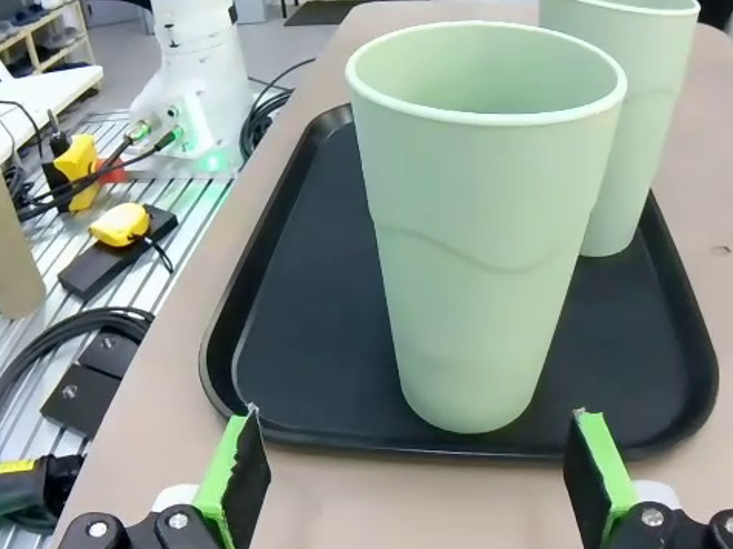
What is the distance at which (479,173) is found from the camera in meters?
0.141

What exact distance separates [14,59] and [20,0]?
0.556m

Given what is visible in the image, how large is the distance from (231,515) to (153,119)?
70.8cm

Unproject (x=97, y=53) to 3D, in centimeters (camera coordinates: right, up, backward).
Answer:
(-206.3, 166.8, -367.9)

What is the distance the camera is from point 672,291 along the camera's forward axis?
28.5cm

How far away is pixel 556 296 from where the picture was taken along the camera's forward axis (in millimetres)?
190

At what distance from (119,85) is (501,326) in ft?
11.411

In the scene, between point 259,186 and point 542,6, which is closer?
point 542,6

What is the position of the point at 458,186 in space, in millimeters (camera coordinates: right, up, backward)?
(24, 23, -147)

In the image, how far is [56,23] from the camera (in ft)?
8.991

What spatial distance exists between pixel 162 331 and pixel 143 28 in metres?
4.575

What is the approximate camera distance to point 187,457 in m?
0.246

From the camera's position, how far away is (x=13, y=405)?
453 millimetres

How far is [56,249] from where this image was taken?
2.058 ft

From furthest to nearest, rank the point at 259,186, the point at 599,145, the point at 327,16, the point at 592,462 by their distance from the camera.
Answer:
the point at 327,16 → the point at 259,186 → the point at 599,145 → the point at 592,462

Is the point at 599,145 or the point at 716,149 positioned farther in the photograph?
the point at 716,149

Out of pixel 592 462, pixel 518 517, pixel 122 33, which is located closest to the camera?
pixel 592 462

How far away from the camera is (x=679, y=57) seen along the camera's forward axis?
22.9cm

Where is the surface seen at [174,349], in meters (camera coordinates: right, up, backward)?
(-0.107, -0.042, -0.297)

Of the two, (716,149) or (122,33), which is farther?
(122,33)

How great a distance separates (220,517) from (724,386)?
0.257m

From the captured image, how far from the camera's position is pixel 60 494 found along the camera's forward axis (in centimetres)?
35.9

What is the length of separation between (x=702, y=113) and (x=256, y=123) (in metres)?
0.556
